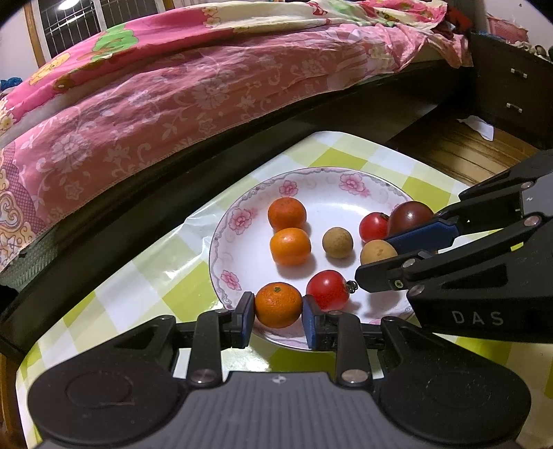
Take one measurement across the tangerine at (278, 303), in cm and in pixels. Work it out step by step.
Physical span ≈ 2.8 cm
Edge pixels: (278, 282), (278, 328)
Span in the image = 328 − 282 = 46 px
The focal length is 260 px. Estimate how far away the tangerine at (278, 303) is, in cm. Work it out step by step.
Depth = focal length × physical span / span in the image = 260 × 2.8 / 46 = 15.8 cm
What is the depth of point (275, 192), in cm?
25.3
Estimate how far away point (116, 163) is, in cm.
21.0
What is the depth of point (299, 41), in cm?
28.9
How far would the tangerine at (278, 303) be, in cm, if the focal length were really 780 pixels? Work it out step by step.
Depth = focal length × physical span / span in the image = 780 × 2.8 / 46 = 47.5 cm
